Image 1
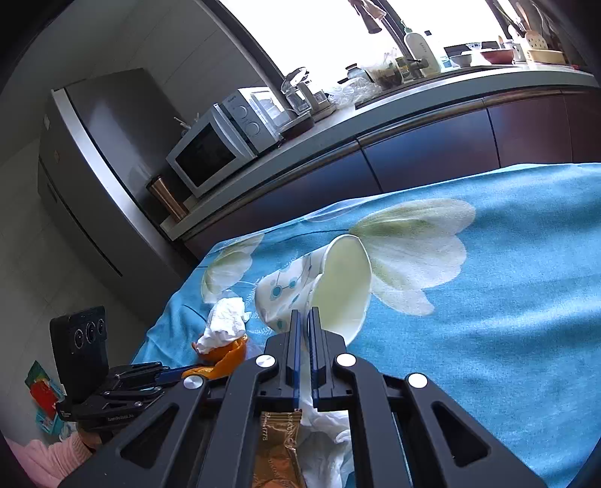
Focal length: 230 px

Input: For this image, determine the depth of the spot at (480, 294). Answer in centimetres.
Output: 12.1
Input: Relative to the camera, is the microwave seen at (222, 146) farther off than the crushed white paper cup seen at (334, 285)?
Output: Yes.
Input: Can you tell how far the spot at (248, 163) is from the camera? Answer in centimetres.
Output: 77.3
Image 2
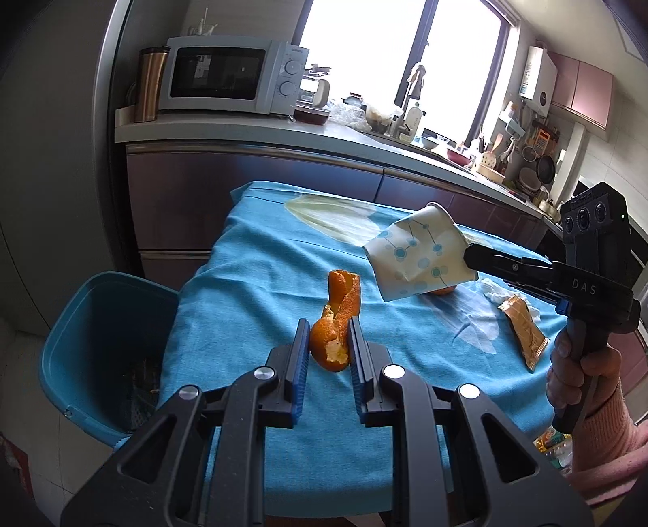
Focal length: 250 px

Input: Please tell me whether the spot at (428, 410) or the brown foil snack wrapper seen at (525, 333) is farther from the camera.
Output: brown foil snack wrapper seen at (525, 333)
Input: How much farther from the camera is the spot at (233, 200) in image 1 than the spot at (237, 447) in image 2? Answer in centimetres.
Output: 59.6
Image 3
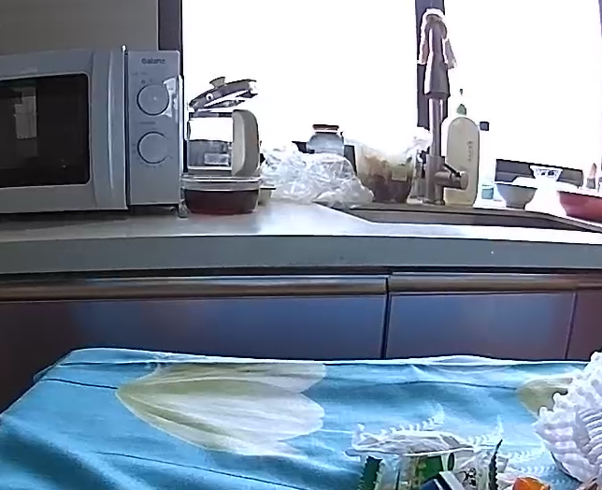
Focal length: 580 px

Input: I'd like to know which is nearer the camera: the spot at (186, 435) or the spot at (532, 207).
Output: spot at (186, 435)
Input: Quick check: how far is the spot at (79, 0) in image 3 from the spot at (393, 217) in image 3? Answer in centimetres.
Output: 78.5
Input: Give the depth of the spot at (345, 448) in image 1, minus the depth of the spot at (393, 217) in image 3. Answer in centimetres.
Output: -100.2
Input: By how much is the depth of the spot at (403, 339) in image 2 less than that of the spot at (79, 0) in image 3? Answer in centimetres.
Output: 86.5
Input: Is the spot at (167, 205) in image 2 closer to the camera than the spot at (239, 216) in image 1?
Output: Yes.
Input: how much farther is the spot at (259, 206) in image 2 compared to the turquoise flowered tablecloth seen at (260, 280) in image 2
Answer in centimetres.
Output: 11.6
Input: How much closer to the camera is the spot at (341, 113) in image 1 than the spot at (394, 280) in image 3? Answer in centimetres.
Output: 15.2
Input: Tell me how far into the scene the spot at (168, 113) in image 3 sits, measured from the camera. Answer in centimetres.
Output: 83.8
